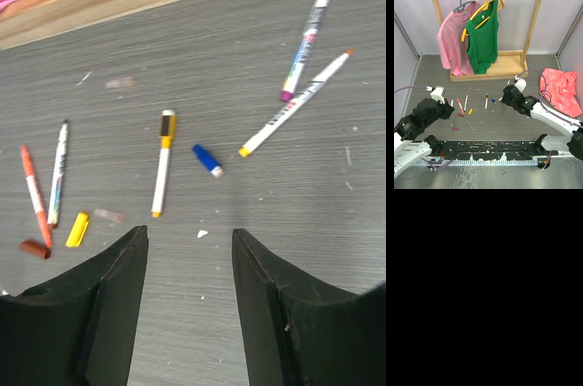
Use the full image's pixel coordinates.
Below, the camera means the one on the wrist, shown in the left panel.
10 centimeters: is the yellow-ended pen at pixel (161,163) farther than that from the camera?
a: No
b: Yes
b
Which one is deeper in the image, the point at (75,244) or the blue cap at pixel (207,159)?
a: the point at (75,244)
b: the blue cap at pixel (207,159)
a
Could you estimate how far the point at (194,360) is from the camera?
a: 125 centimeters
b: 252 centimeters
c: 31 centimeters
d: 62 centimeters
c
